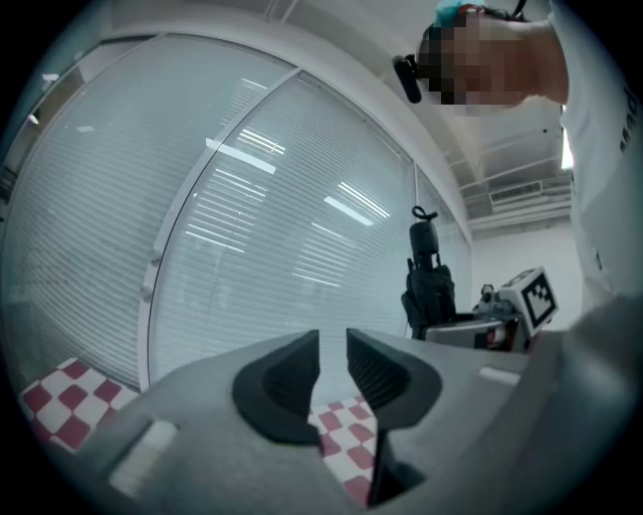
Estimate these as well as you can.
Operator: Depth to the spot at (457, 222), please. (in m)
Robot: Measured from the camera, the spot at (457, 222) is 1.749 meters away.
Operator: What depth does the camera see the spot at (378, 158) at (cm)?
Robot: The spot at (378, 158) is at a depth of 85.2 centimeters.
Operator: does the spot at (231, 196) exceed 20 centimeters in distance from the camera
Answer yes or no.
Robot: Yes
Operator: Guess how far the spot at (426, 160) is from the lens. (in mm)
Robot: Looking through the camera, the spot at (426, 160) is about 1357 millimeters away.
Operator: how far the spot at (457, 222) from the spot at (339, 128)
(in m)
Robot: Between the spot at (457, 222) and the spot at (339, 128), the distance is 2.140 meters.
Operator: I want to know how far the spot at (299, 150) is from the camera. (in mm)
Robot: Along the camera's viewing axis, the spot at (299, 150) is 555 millimeters out.
